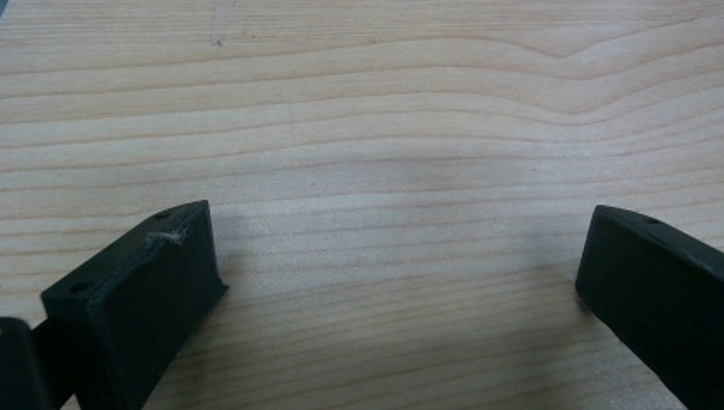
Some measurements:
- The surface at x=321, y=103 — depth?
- 12.3 cm
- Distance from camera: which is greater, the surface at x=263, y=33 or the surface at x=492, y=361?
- the surface at x=263, y=33
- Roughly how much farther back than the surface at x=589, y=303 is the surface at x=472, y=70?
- 3.7 cm
